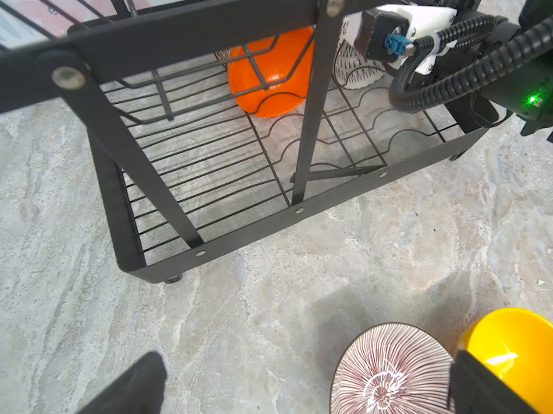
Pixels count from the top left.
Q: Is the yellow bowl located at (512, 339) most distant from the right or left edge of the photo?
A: Left
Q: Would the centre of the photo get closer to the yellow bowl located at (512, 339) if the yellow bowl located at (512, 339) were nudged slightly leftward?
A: Yes
